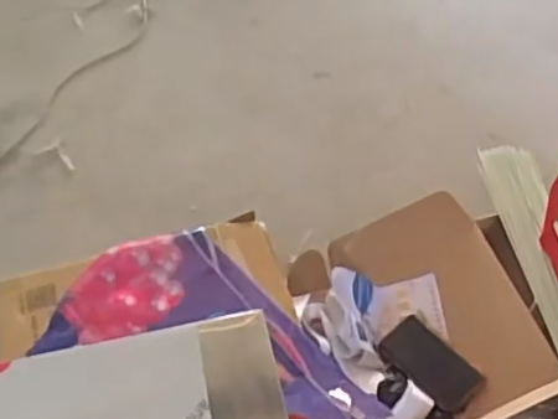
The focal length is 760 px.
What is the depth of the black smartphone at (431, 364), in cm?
112.1
